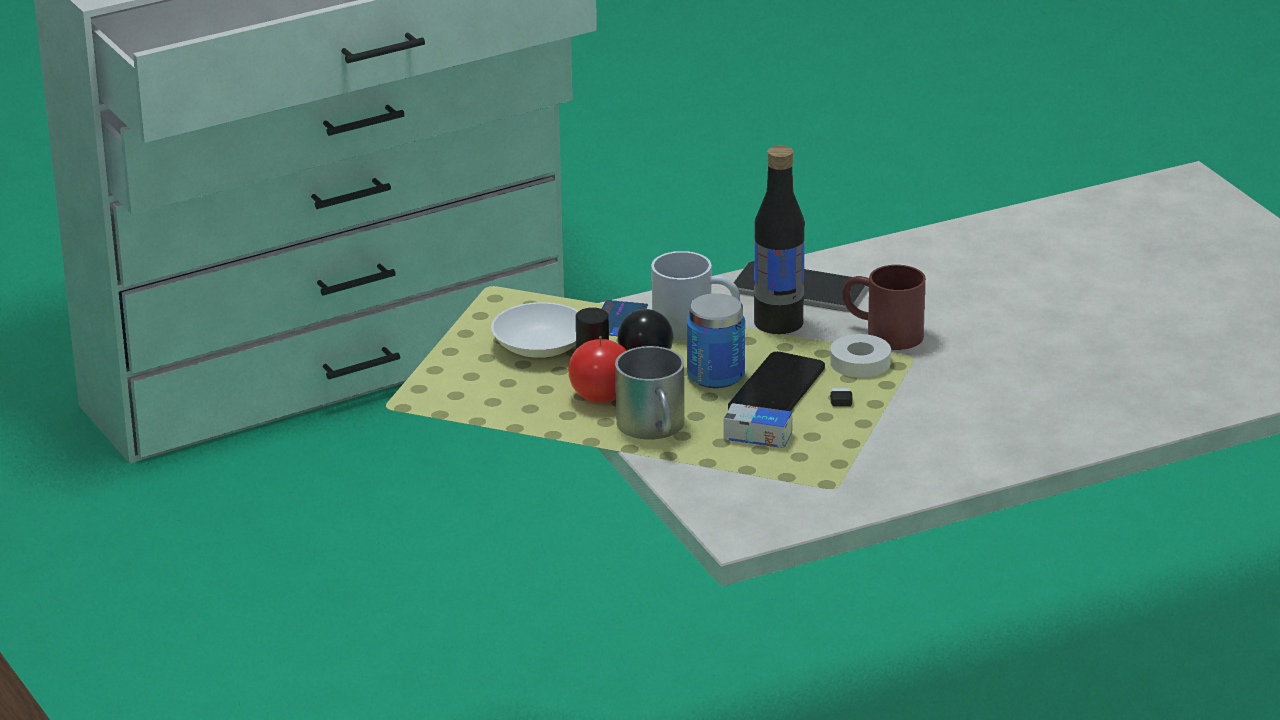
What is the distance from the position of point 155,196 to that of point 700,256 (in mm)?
1001

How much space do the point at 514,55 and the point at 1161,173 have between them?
102.3 cm

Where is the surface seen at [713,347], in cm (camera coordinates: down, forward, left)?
(-1.5, 391.3, -8.6)

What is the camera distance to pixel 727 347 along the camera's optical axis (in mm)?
3915

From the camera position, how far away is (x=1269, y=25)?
6.287 m

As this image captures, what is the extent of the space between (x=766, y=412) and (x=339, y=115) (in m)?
1.200

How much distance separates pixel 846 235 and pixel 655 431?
178.4 cm

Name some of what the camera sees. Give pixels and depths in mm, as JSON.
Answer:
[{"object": "ball", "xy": [645, 330], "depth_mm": 3955}, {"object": "jar", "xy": [716, 341], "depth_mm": 3908}]

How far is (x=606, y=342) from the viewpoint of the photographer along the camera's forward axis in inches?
153.67

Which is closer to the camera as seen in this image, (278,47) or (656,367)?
(656,367)

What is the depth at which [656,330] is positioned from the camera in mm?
3957

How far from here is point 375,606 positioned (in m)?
4.632

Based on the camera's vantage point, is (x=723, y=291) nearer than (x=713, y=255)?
Yes

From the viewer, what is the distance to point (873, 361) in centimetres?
395.9

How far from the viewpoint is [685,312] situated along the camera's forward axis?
13.222ft

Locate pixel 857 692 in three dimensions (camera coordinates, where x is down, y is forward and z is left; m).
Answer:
(0.439, 4.441, -0.287)

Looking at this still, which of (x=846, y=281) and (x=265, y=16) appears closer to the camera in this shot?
(x=846, y=281)

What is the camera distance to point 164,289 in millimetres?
4856
